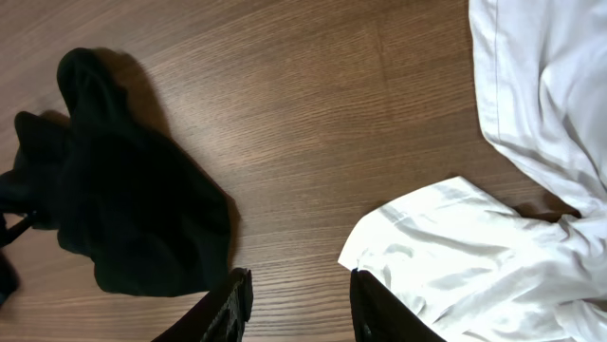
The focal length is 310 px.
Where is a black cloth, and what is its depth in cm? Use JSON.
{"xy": [110, 186], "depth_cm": 36.3}
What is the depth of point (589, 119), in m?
0.243
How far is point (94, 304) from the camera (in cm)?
47.6
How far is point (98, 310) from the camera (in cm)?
47.6
